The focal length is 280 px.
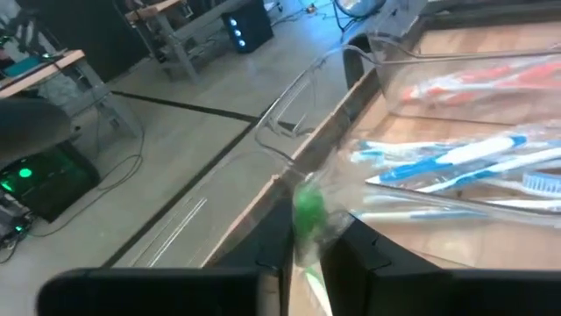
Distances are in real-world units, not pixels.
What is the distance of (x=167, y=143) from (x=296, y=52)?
1626 millimetres

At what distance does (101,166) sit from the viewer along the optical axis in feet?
8.555

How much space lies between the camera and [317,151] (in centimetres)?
33.4

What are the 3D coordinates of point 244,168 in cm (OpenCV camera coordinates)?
(-3.2, 0.7, 23.6)

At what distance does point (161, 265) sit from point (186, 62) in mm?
3419

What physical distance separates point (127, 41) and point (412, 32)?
4.821 m

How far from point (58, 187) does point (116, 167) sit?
437mm

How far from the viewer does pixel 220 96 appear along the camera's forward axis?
9.333 ft

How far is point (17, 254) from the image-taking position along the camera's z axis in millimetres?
2035

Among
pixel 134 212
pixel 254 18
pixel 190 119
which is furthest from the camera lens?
pixel 254 18

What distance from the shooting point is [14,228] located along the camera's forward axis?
2.192 meters

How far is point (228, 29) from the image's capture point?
11.239 ft

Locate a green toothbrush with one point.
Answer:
(308, 211)

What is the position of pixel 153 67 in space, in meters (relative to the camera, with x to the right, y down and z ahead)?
(-2.086, -1.514, 4.578)

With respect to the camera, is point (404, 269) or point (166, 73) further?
point (166, 73)

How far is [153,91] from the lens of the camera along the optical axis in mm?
3661

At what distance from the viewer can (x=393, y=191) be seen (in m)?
0.257

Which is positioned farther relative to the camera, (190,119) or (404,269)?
(190,119)
